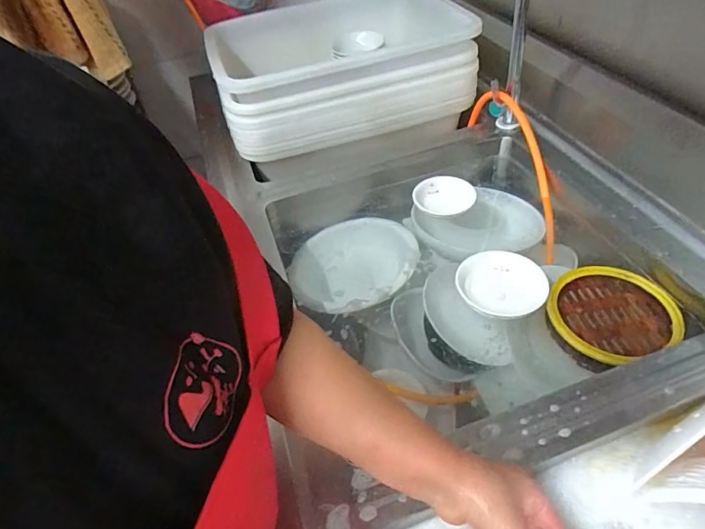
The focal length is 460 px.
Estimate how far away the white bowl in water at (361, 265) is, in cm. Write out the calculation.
Edge pixels: (287, 268), (416, 268)
True span ≈ 22.1 cm
Span in the image = 416 - 287 = 129 px
Depth = focal length × true span / span in the image = 460 × 22.1 / 129 = 78.8 cm
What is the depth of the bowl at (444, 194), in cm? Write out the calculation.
Edge pixels: (411, 196), (476, 196)
True span ≈ 12.2 cm
Span in the image = 476 - 411 = 65 px
Depth = focal length × true span / span in the image = 460 × 12.2 / 65 = 86.3 cm
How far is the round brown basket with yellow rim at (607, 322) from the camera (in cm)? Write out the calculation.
Edge pixels: (546, 315), (683, 315)
True span ≈ 19.1 cm
Span in the image = 683 - 546 = 137 px
Depth = focal length × true span / span in the image = 460 × 19.1 / 137 = 64.1 cm
